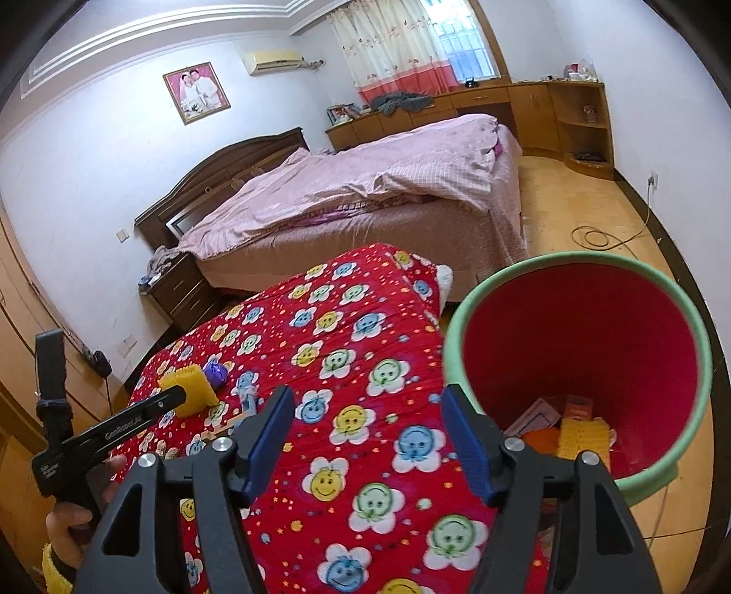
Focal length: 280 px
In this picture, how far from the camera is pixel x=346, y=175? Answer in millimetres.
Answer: It's about 1264 millimetres away.
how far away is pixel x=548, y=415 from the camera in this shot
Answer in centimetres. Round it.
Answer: That's 33 centimetres.
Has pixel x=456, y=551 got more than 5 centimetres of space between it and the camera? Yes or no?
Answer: yes
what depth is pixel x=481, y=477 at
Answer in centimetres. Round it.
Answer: Around 7 centimetres.
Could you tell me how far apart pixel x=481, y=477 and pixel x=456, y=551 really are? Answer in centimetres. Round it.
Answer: 10 centimetres
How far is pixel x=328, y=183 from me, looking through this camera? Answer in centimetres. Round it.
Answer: That's 128 centimetres.
